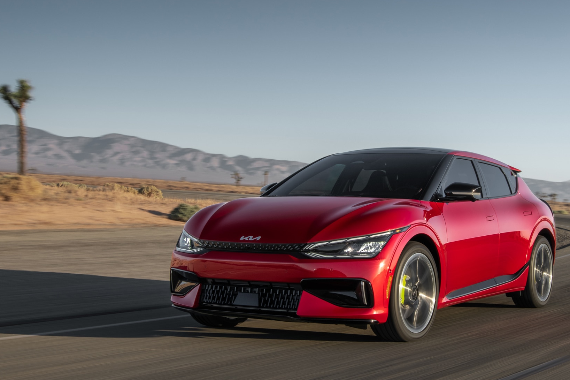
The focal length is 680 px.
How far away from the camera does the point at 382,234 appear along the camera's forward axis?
5.24 m

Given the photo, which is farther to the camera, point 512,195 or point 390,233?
point 512,195

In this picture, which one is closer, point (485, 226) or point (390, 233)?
point (390, 233)

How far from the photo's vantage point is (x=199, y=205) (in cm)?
3299

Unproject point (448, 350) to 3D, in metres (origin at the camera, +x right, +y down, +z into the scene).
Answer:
(1.31, 1.28, 5.40)

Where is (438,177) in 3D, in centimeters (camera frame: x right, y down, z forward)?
(142, -11, 628)

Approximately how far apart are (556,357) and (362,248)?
5.68 ft

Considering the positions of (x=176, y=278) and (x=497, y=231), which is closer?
(x=176, y=278)

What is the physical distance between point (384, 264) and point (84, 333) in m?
2.73

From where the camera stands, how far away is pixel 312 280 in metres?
5.04

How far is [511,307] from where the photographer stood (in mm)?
7794

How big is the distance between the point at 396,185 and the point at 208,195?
223 ft

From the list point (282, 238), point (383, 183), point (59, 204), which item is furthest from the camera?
point (59, 204)

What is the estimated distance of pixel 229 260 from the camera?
5.24 metres

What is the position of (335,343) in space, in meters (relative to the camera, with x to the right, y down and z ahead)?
(0.42, 1.28, 5.63)

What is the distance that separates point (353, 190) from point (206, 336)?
197cm

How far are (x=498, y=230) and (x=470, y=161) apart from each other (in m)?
0.78

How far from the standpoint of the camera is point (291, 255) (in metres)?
5.08

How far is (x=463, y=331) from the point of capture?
6252mm

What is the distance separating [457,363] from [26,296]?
5.25m

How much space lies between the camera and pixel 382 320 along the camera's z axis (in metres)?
5.23

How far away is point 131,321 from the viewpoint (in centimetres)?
656

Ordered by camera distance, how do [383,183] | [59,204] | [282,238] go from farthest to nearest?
[59,204], [383,183], [282,238]
